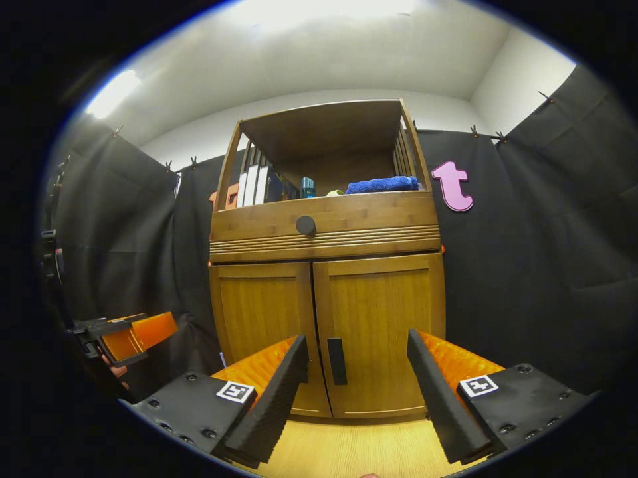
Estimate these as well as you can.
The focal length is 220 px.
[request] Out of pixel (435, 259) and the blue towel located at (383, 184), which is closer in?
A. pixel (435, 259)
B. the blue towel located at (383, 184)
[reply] A
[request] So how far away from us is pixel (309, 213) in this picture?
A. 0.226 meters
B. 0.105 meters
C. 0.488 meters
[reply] C
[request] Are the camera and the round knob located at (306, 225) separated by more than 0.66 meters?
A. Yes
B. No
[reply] B
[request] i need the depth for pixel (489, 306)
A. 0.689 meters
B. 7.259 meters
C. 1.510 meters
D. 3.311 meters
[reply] A
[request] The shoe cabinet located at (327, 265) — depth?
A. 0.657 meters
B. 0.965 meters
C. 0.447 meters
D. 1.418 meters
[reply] C
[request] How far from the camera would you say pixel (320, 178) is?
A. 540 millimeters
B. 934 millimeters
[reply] B
